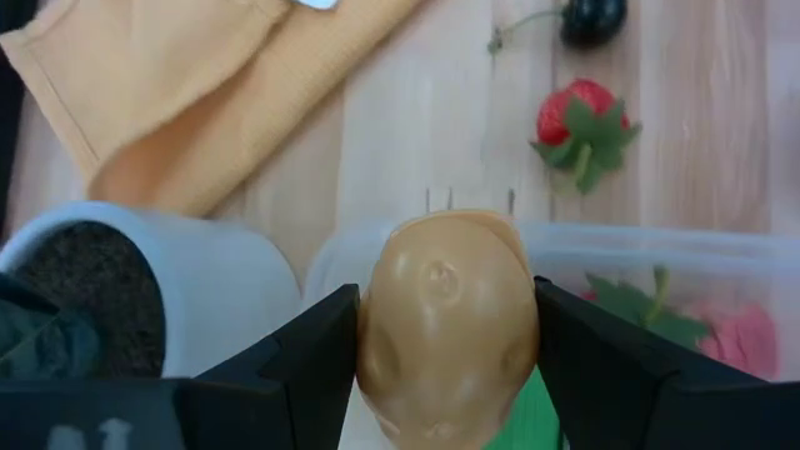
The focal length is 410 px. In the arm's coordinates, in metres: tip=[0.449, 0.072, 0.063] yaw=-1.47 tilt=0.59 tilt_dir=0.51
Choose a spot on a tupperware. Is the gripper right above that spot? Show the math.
Tupperware: at (700, 269)
Where the gripper would land: (441, 300)
Offset right in the image ≈ 0.087 m
Offset up in the image ≈ 0.011 m
Image right, in the arm's axes = (cos(yaw), sin(yaw)) = (cos(-1.47), sin(-1.47)) = (0.101, -0.995)
Image up, in the arm's axes = (-sin(yaw), cos(yaw)) = (0.995, 0.101)
Move = offset right × image right + offset up × image up = 0.087 × (0.101, -0.995) + 0.011 × (0.995, 0.101) = (0.020, -0.085) m
New position = tip + move = (0.449, 0.072) + (0.020, -0.085) = (0.469, -0.013) m
Length of the move = √(0.020² + (-0.085)²) = 0.087 m
Lined up (within 0.02 m)? 0.087 ≥ 0.02, so no
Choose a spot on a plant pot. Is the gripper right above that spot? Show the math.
Plant pot: at (138, 281)
Where the gripper would land: (441, 300)
Offset right in the image ≈ -0.099 m
Offset up in the image ≈ 0.006 m
Image right, in the arm's axes = (cos(yaw), sin(yaw)) = (cos(-1.47), sin(-1.47)) = (0.101, -0.995)
Image up, in the arm's axes = (-sin(yaw), cos(yaw)) = (0.995, 0.101)
Move = offset right × image right + offset up × image up = -0.099 × (0.101, -0.995) + 0.006 × (0.995, 0.101) = (-0.004, 0.099) m
New position = tip + move = (0.449, 0.072) + (-0.004, 0.099) = (0.445, 0.171) m
Length of the move = √((-0.004)² + 0.099²) = 0.099 m
Lined up (within 0.02 m)? 0.099 ≥ 0.02, so no
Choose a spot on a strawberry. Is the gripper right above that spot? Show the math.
Strawberry: at (580, 128)
Where the gripper would land: (441, 300)
Offset right in the image ≈ 0.044 m
Offset up in the image ≈ 0.059 m
Image right, in the arm's axes = (cos(yaw), sin(yaw)) = (cos(-1.47), sin(-1.47)) = (0.101, -0.995)
Image up, in the arm's axes = (-sin(yaw), cos(yaw)) = (0.995, 0.101)
Move = offset right × image right + offset up × image up = 0.044 × (0.101, -0.995) + 0.059 × (0.995, 0.101) = (0.063, -0.038) m
New position = tip + move = (0.449, 0.072) + (0.063, -0.038) = (0.512, 0.034) m
Length of the move = √(0.063² + (-0.038)²) = 0.074 m
Lined up (within 0.02 m)? 0.074 ≥ 0.02, so no
